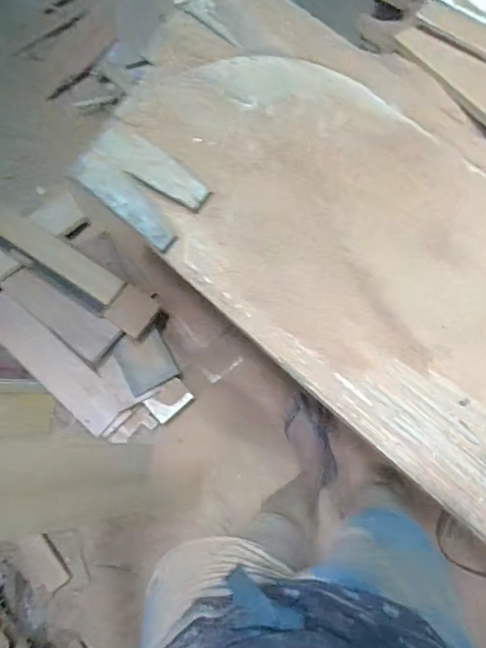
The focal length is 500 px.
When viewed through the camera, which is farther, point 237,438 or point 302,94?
point 237,438

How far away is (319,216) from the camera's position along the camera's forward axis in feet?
2.383

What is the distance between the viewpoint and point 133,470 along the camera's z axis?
1463 mm

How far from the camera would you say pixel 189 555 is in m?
0.669

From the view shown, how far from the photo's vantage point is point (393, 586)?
0.569 metres

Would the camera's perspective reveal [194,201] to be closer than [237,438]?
Yes

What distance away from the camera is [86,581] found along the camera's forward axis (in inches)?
56.76

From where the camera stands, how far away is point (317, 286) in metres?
0.724

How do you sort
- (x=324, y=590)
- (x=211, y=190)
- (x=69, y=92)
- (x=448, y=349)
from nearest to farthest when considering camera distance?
(x=324, y=590), (x=448, y=349), (x=211, y=190), (x=69, y=92)

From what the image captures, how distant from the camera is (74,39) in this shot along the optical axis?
1334 millimetres

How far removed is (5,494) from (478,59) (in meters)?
1.461

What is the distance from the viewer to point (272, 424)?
133.5 cm

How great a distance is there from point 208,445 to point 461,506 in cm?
82.9

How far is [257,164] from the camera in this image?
0.744m

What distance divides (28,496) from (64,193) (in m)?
0.842

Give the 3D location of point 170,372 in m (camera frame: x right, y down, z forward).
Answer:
(-0.196, 0.131, 1.348)

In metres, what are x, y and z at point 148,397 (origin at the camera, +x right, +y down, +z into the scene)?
(-0.246, 0.191, 1.302)

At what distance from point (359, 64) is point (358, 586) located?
704 mm

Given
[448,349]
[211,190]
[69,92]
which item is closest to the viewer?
[448,349]

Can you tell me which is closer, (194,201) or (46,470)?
(194,201)

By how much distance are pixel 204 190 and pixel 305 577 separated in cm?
53.3

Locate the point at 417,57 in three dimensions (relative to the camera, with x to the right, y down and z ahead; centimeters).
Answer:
(27.0, -41.2, 77.6)

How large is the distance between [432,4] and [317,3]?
349 millimetres
